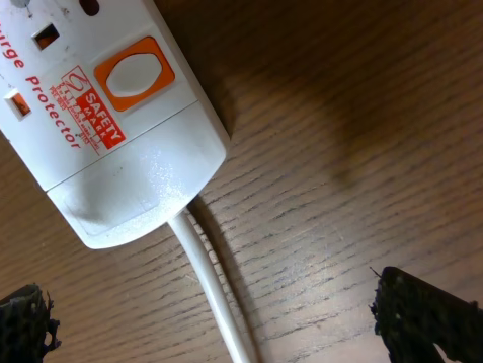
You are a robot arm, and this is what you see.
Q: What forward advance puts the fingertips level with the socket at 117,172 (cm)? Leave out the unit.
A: 2.9
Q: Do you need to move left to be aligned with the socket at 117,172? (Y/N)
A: Y
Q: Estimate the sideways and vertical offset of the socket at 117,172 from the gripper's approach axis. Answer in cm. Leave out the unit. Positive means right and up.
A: [-2.7, 2.8]
